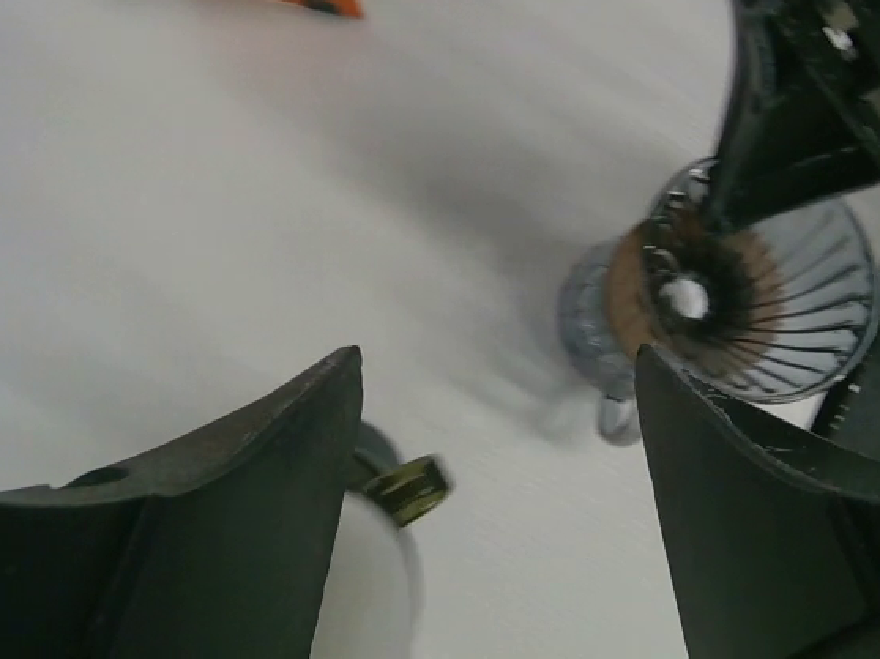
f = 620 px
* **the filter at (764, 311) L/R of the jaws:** right
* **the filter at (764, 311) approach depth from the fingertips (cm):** 11.1
